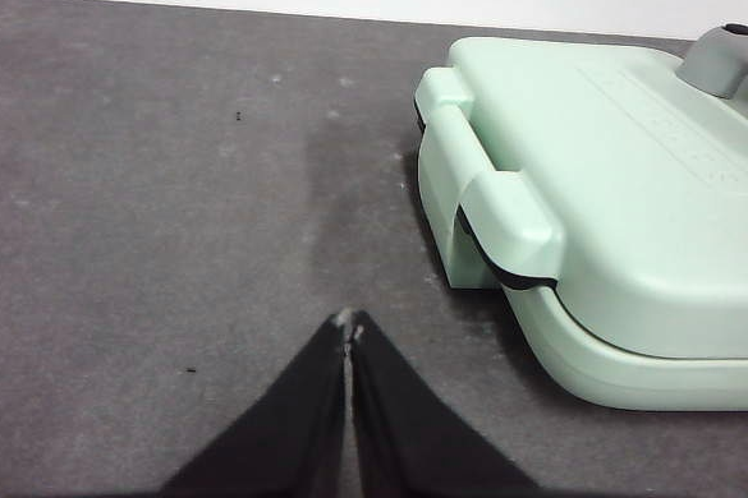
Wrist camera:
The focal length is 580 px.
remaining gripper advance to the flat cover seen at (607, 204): 10.7 centimetres
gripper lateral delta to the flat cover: right by 10.0 centimetres
